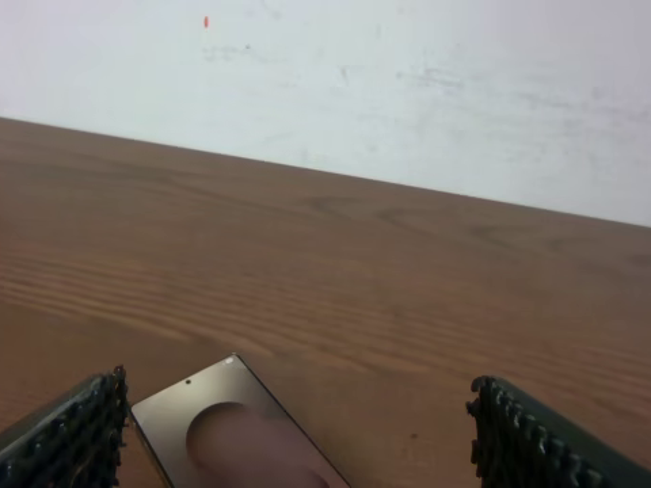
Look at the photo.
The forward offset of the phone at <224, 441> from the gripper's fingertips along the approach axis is 4.2 inches.
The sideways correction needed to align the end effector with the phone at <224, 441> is 2.0 inches to the left.
